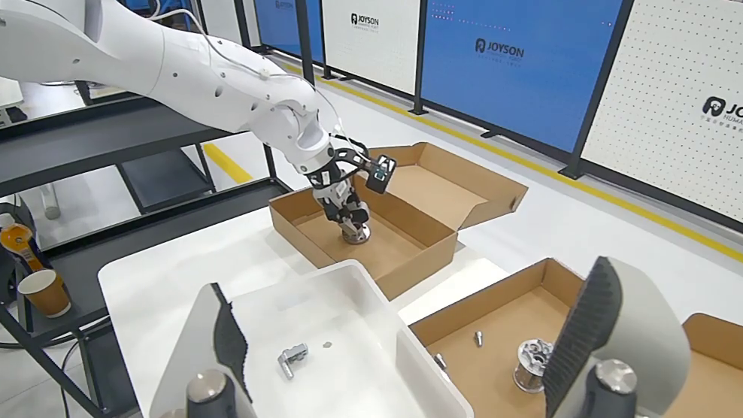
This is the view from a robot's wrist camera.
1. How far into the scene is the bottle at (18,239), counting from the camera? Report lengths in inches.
~28.4in
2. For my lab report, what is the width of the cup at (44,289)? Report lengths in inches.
~2.7in
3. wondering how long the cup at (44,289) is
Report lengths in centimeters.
~10.6cm
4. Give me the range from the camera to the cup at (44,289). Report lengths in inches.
~28.2in
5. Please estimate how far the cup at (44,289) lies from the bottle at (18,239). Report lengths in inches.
~5.0in
